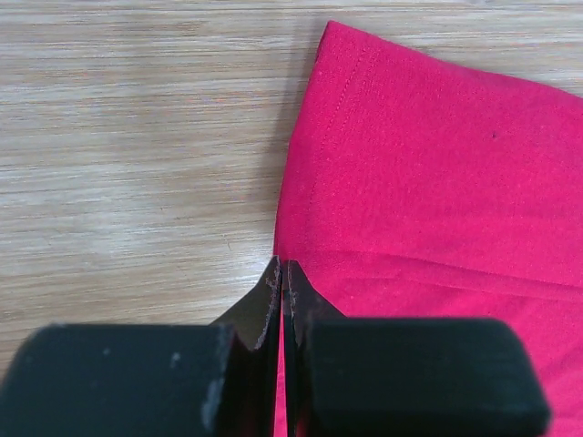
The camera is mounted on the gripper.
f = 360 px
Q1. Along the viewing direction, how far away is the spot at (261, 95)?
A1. 16.0 cm.

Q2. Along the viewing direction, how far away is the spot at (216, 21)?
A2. 14.8 cm.

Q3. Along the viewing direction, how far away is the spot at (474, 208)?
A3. 19.1 cm.

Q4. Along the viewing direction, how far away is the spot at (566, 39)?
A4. 17.1 cm.

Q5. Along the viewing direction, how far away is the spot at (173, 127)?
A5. 15.9 cm.

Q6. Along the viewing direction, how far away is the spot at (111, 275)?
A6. 17.7 cm.

